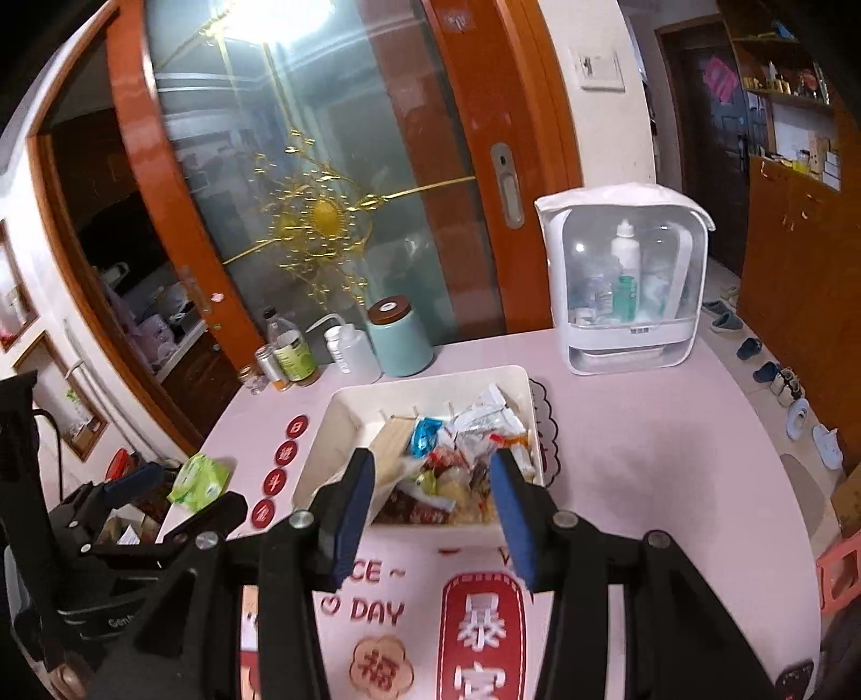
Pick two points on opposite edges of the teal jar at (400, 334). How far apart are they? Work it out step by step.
True span: about 10.2 cm
Edges: (374, 347), (422, 325)
Span in pixels = sqrt((422 - 374)^2 + (347 - 325)^2) = 53 px
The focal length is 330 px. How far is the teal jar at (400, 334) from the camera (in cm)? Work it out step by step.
Distance = focal length * true span / span in pixels = 330 * 10.2 / 53 = 63.5 cm
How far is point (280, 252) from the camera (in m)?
0.638
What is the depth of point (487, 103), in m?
0.407
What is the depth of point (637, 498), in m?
0.340
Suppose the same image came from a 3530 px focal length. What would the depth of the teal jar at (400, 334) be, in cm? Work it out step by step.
Distance = focal length * true span / span in pixels = 3530 * 10.2 / 53 = 679.4 cm
